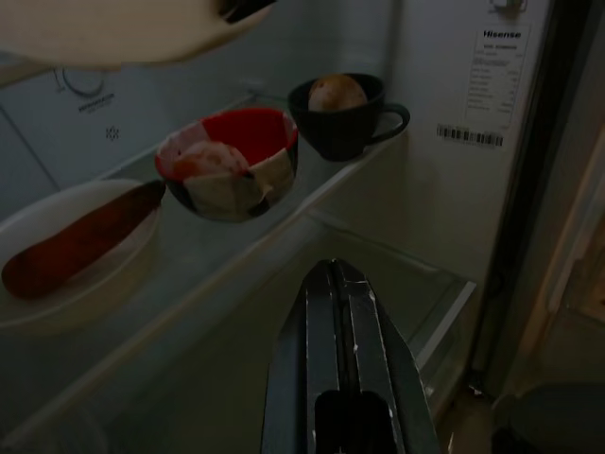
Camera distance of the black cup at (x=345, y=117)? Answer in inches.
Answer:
13.5
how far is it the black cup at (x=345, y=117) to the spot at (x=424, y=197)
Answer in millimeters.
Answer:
171
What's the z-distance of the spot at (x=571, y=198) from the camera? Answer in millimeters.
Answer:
347
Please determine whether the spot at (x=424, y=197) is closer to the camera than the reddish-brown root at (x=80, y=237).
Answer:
nope
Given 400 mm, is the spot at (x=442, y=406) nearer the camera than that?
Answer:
nope
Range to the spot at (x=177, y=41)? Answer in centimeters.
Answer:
13.4
